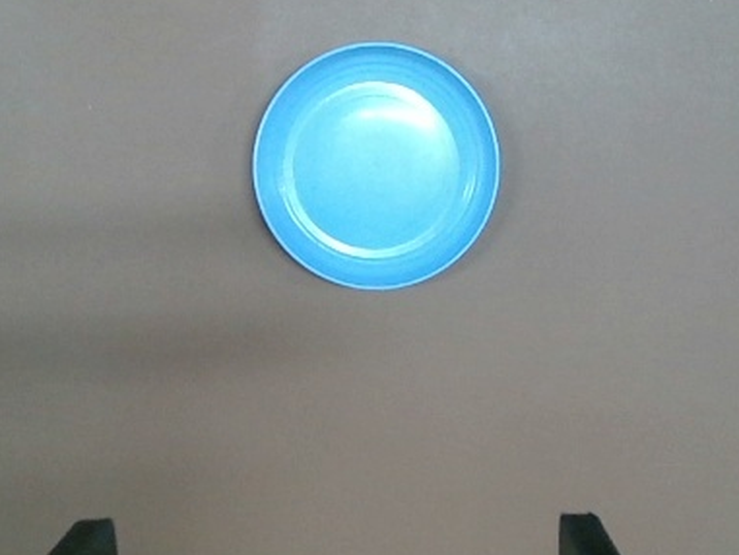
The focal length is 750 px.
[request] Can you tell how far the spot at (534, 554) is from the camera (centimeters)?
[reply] about 70 centimeters
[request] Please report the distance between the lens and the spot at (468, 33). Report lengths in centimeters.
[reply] about 60 centimeters
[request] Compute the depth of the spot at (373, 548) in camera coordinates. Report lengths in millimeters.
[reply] about 695 millimeters
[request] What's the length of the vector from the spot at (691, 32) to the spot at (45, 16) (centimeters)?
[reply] about 52 centimeters
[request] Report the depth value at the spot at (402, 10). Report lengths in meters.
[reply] about 0.59 meters
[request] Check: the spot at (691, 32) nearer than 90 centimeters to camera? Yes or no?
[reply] yes
